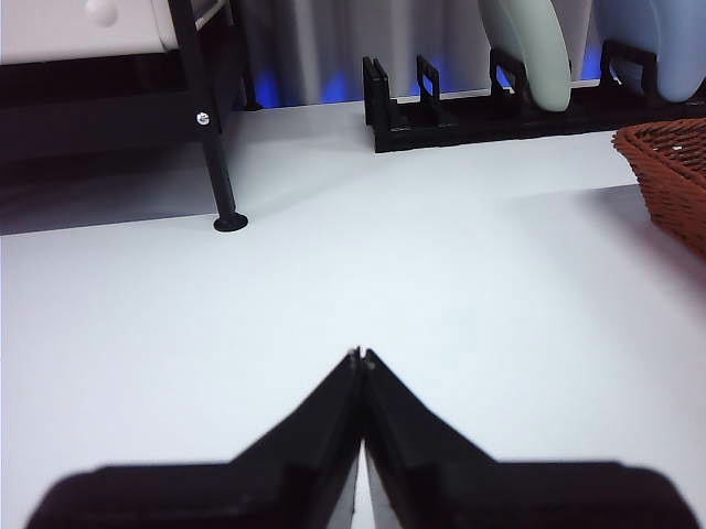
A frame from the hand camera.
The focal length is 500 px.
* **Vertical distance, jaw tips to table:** 10.5 centimetres.
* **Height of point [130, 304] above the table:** 0.0 centimetres.
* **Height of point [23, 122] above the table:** 10.8 centimetres.
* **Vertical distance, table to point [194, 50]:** 14.0 centimetres.
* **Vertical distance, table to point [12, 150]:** 9.0 centimetres.
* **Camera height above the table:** 20.0 centimetres.
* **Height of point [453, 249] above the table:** 0.0 centimetres.
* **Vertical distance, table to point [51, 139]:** 9.5 centimetres.
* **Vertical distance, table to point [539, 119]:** 2.0 centimetres.
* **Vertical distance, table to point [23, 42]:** 15.5 centimetres.
